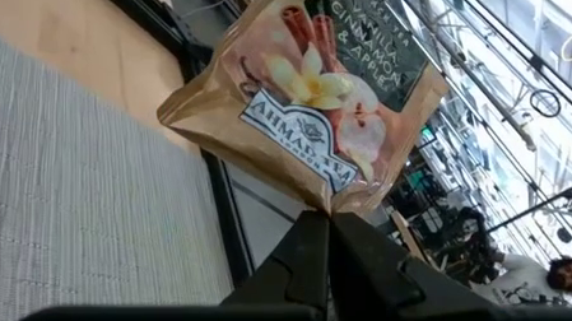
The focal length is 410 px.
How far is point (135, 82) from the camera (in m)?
0.441
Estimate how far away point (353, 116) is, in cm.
11.3
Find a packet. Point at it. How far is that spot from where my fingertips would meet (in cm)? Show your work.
Where the fingertips would meet: pixel (325, 219), depth: about 10.9 cm
Packet: pixel (307, 105), depth: about 10.7 cm
Ahead = object depth - fingertip depth = 10.7 - 10.9 = -0.2 cm
Right of the fingertips: about -0.5 cm
Down from the fingertips: about -3.0 cm
Total distance = sqrt(ahead^2 + right^2 + down^2) = sqrt((-0.2)^2 + (-0.5)^2 + (-3.0)^2) = 3.0 cm
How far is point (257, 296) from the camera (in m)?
0.060
